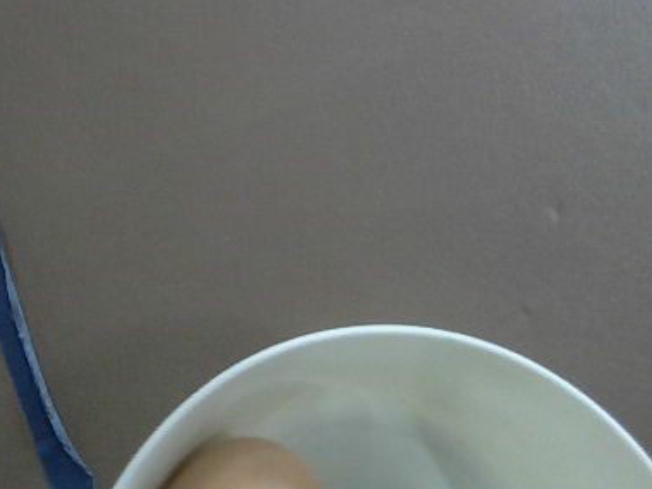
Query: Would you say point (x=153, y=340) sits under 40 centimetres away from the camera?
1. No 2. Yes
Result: 2.
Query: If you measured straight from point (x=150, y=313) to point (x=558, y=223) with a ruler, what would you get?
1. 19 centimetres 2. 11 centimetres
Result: 2.
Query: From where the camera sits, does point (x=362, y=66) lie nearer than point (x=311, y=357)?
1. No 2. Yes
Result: 1.
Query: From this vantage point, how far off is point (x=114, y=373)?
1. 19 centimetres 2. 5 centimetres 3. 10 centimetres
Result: 1.
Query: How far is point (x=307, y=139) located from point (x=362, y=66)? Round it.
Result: 3 centimetres
